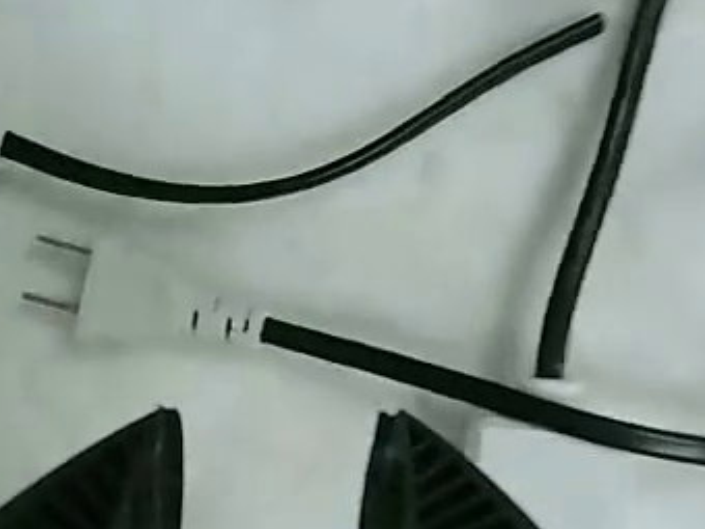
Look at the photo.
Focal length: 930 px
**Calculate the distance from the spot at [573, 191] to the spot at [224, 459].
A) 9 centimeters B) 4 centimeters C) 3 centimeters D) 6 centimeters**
A

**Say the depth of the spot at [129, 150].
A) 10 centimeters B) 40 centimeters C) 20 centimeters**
C

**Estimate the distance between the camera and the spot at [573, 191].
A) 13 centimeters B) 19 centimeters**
B

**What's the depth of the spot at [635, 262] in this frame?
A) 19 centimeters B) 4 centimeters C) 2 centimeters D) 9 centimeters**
A

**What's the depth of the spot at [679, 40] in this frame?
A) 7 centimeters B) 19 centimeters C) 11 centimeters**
B

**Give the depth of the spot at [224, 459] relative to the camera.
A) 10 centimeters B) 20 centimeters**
B

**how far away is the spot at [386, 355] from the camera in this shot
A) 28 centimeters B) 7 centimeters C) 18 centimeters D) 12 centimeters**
C

